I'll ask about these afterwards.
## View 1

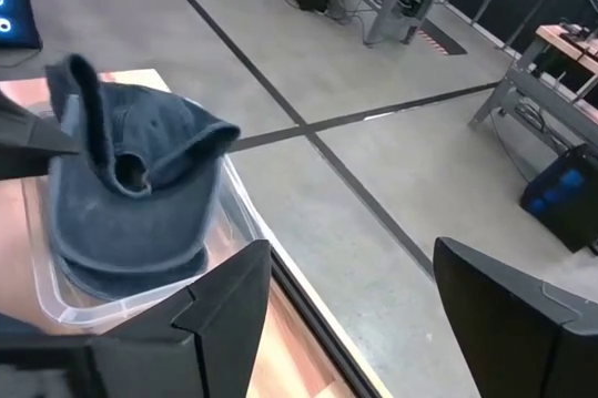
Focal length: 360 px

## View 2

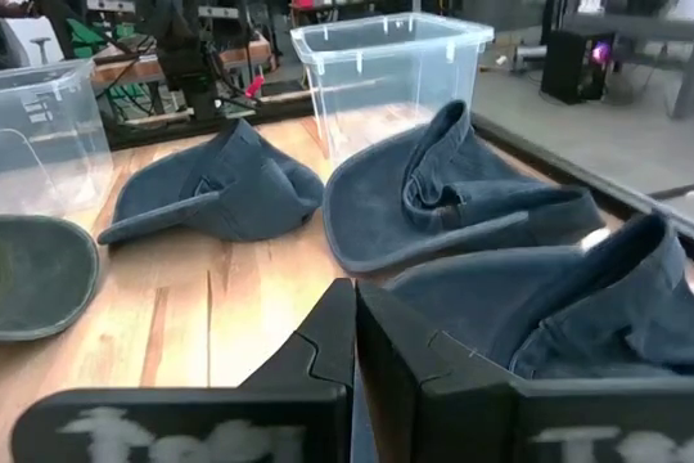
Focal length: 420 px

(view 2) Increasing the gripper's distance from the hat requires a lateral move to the right.
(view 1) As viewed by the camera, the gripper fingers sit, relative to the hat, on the right.
